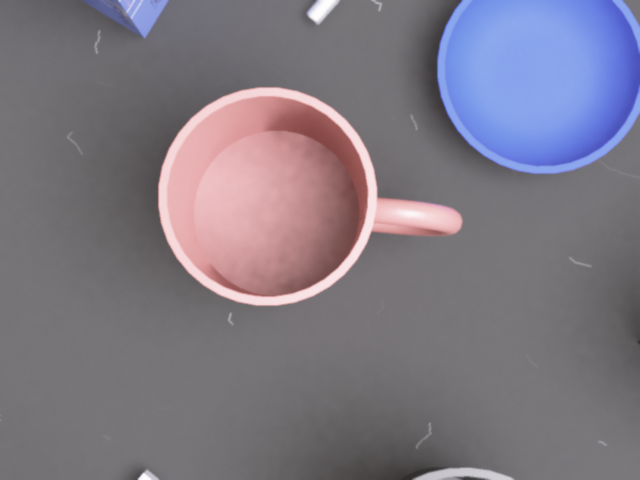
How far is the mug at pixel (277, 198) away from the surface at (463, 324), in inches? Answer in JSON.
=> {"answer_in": 4.0}
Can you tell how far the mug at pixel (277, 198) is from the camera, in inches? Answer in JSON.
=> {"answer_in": 21.0}
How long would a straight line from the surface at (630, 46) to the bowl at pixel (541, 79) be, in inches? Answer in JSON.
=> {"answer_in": 1.6}
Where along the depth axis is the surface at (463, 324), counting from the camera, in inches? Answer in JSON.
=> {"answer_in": 21.1}
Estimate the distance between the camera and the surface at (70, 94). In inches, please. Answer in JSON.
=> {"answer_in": 21.2}
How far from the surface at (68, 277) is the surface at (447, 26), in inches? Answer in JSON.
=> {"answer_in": 7.9}
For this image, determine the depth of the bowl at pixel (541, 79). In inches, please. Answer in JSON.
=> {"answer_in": 21.1}
